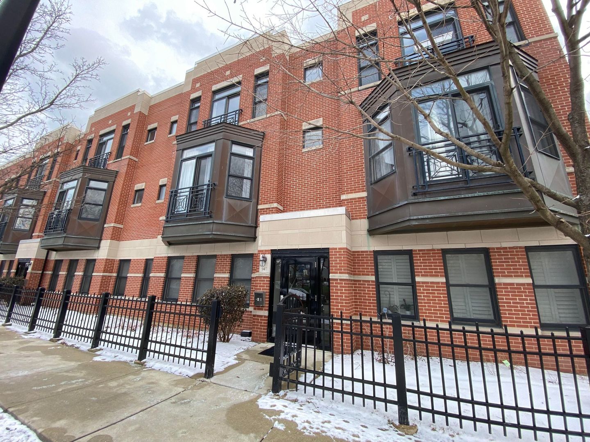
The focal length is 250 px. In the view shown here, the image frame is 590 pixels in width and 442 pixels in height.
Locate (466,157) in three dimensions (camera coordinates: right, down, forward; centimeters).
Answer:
(412, -152, 589)

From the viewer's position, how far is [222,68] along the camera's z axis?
12.1 metres

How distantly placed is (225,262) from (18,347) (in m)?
5.58

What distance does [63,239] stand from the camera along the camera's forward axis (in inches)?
489

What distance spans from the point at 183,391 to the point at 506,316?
6.95 m

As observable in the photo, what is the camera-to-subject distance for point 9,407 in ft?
11.1

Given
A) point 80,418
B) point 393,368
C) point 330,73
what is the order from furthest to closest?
point 330,73, point 393,368, point 80,418

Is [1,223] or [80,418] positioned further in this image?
[1,223]

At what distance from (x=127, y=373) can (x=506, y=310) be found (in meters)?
8.27

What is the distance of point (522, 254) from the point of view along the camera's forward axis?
584 centimetres

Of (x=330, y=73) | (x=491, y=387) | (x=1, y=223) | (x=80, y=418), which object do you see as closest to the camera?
(x=80, y=418)

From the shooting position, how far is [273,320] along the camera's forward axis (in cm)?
742

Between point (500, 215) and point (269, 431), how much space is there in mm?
6016

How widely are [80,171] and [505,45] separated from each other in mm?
17978

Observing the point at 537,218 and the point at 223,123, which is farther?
the point at 223,123

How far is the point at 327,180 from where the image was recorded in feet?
28.5

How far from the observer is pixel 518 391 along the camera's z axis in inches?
160

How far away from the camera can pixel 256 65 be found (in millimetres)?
11102

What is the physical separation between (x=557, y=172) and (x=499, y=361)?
4.70 m

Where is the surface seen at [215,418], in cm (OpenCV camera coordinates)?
(-106, 263, 325)

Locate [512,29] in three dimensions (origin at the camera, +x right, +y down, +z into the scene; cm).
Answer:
(671, -592, 755)

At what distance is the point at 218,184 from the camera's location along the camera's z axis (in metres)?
9.10

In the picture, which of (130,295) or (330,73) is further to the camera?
(130,295)
